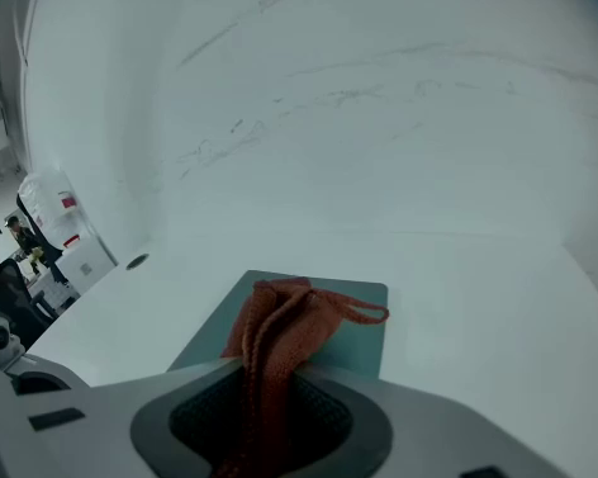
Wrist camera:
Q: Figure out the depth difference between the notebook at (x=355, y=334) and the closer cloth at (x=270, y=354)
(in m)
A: 0.050 m
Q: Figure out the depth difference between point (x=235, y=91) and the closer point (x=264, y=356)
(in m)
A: 0.137 m
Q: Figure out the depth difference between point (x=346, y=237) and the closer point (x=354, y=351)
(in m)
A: 0.132 m
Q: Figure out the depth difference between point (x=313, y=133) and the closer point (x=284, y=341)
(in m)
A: 0.134 m
